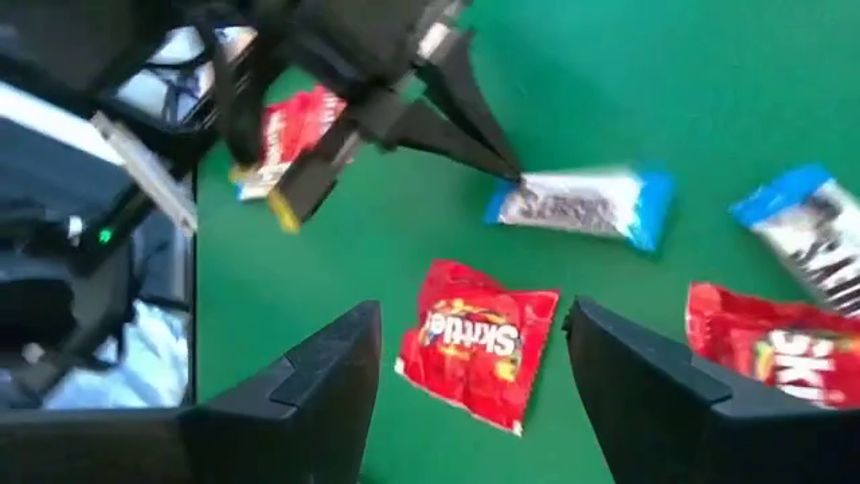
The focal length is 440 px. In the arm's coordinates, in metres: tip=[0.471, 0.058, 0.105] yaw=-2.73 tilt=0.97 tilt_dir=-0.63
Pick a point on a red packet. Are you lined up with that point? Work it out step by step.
Red packet: pixel (473, 344)
Spot straight below the gripper: (608, 370)
Offset right in the image ~ -0.061 m
Offset up in the image ~ 0.017 m
Image right, in the arm's axes = (cos(yaw), sin(yaw)) = (cos(-2.73), sin(-2.73)) = (-0.916, -0.400)
Image up, in the arm's axes = (-sin(yaw), cos(yaw)) = (0.400, -0.916)
Move = offset right * image right + offset up * image up = -0.061 * (-0.916, -0.400) + 0.017 * (0.400, -0.916) = (0.063, 0.009) m
New position = tip + move = (0.471, 0.058) + (0.063, 0.009) = (0.534, 0.067) m
Distance to move = sqrt(0.063**2 + 0.009**2) = 0.064 m
Lined up (within 0.02 m)? 0.064 >= 0.02, so no
